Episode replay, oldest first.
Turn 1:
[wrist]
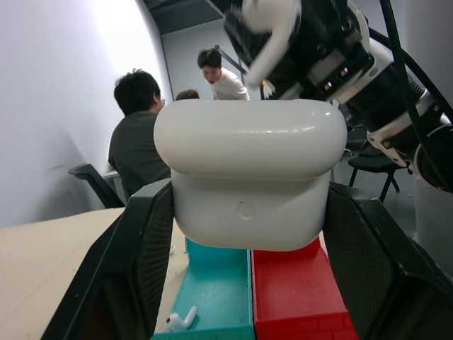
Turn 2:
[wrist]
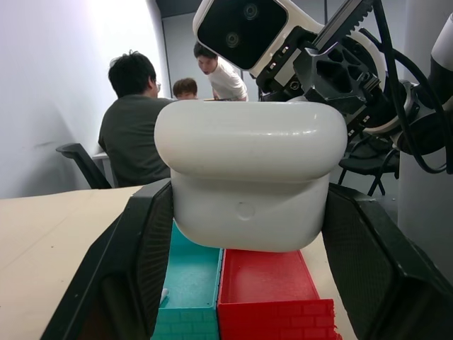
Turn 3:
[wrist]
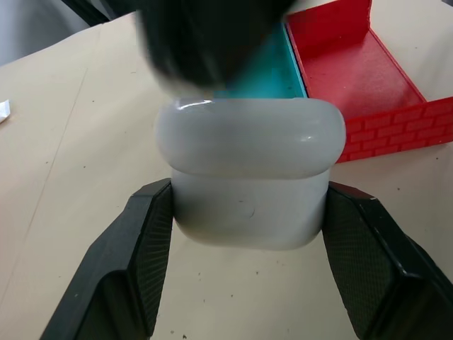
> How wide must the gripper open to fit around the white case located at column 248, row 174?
roughly 50 mm
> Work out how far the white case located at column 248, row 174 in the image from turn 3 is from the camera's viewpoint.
roughly 80 mm
